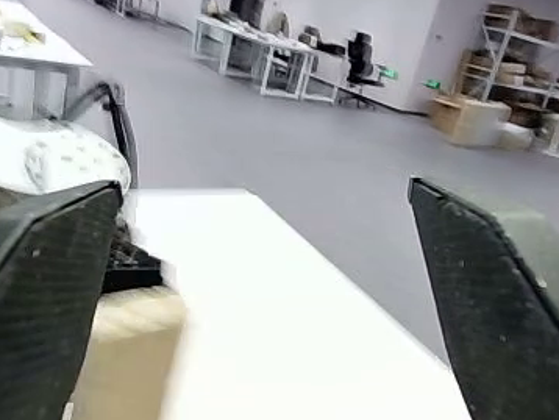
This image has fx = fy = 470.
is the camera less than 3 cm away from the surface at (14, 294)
No.
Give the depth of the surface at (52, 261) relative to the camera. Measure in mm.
73 mm.
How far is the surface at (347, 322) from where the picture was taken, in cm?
62 cm.
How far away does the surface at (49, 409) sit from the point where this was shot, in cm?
8 cm.
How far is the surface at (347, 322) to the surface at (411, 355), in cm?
8 cm.
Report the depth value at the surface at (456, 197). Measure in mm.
84 mm.
